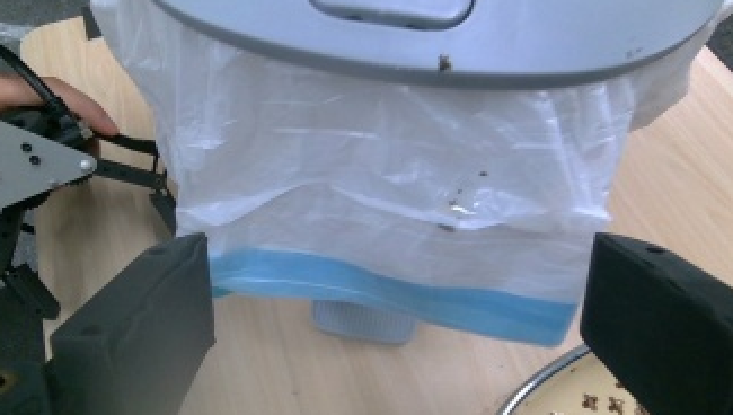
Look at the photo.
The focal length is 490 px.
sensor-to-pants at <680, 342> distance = pants not visible
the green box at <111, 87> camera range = green box not visible
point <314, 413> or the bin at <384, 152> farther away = point <314, 413>
